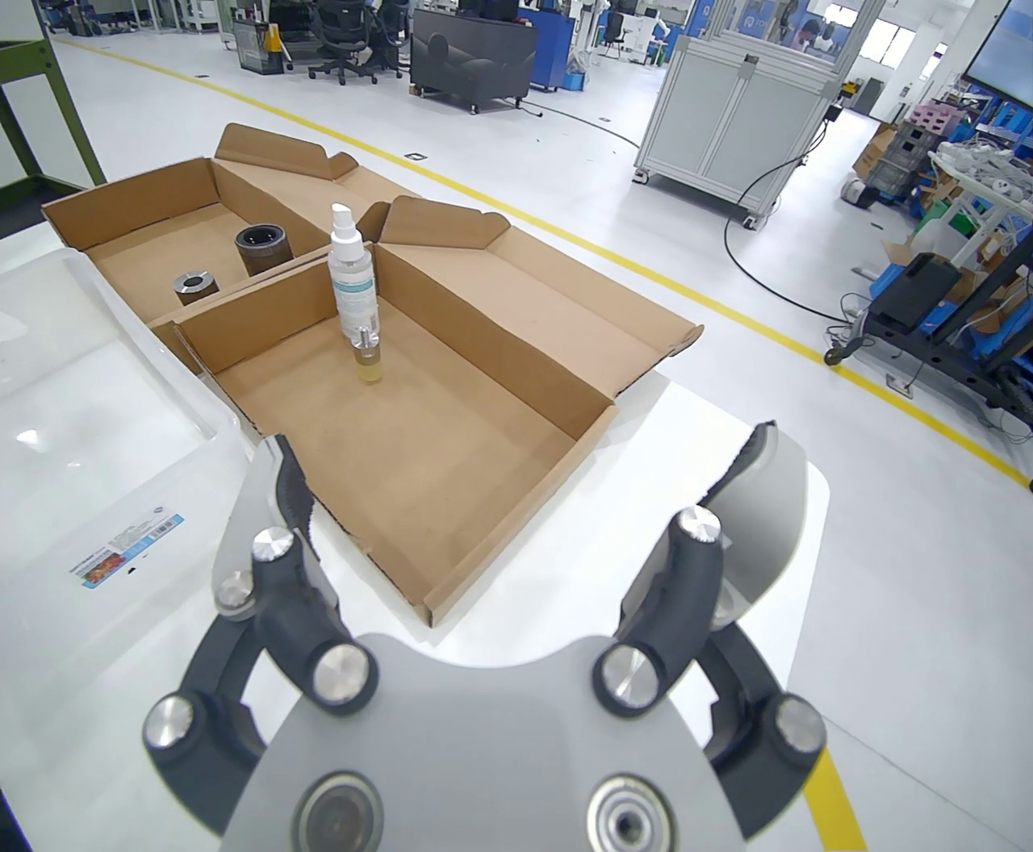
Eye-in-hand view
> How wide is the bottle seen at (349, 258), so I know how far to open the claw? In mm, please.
39
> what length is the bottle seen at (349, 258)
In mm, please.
162
